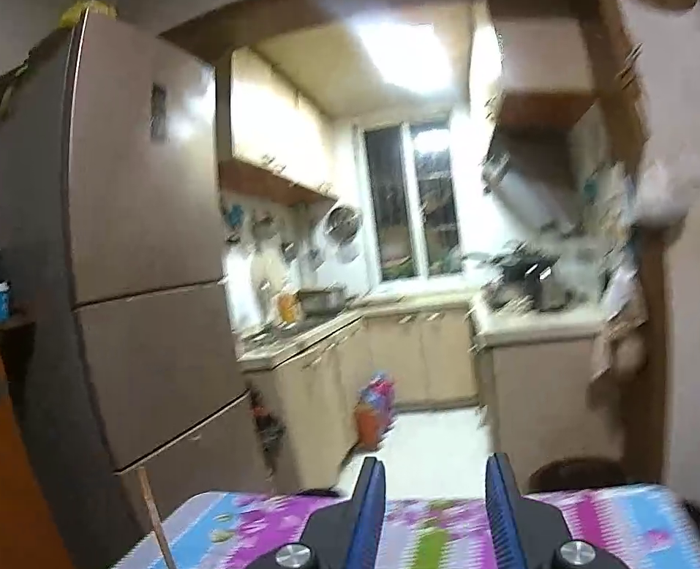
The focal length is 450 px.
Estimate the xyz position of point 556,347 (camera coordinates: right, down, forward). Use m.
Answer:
(0.718, 0.209, 1.442)

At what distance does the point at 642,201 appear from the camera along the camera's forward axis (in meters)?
1.066

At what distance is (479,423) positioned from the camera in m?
2.629

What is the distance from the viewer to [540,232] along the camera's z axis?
8.081 ft

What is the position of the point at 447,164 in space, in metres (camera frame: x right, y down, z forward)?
(0.736, -0.974, 3.441)

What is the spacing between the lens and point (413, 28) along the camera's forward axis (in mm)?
2144

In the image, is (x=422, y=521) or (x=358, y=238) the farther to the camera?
(x=358, y=238)

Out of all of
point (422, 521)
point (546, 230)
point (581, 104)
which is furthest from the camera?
point (546, 230)

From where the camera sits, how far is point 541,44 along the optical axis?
140.4 centimetres

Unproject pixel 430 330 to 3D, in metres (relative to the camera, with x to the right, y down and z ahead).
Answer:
(0.539, 0.310, 2.972)

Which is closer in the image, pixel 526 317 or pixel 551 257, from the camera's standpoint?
pixel 526 317

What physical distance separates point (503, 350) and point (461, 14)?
172.0 cm

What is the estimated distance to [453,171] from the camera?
134.49 inches

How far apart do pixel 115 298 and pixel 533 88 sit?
57.51 inches

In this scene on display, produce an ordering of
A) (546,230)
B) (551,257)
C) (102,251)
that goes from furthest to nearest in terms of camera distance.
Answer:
(546,230) > (551,257) > (102,251)

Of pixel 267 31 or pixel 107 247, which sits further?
pixel 267 31

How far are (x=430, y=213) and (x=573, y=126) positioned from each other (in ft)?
5.705

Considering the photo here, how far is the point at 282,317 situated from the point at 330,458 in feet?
3.575

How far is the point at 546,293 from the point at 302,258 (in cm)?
210.5

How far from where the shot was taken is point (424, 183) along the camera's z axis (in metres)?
3.500

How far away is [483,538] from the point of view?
0.466 m

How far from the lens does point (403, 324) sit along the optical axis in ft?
9.928

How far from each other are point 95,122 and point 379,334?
2461 millimetres
